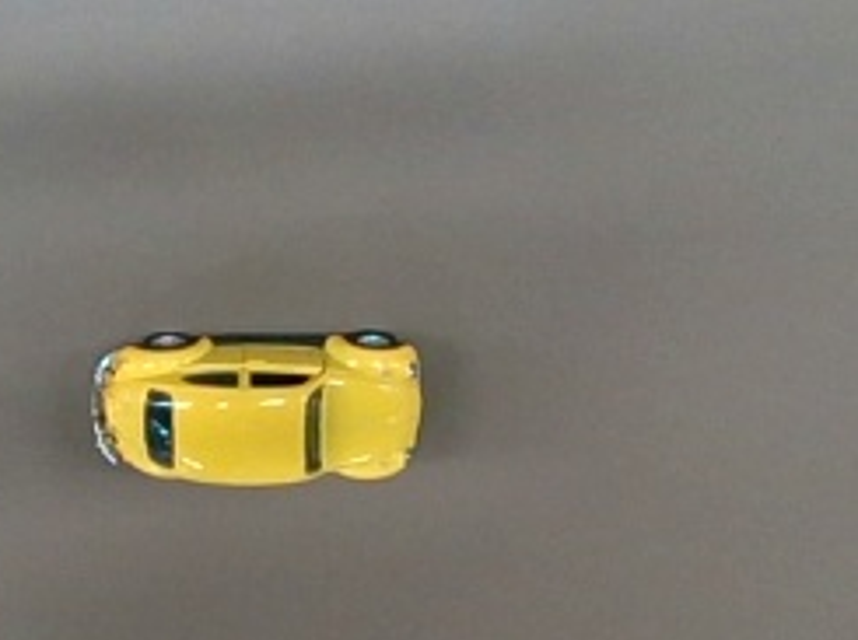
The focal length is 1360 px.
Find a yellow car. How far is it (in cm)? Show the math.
Location: (187, 403)
Edges: (92, 411), (418, 405)
Size in the image = sqrt((418 - 92)^2 + (411 - 405)^2) = 326 px
True size: about 10.7 cm
Distance from the camera = focal length * true size / size in the image = 1360 * 10.7 / 326 = 44.6 cm
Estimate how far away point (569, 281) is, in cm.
45.8
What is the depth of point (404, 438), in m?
0.450
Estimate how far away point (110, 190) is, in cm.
44.1
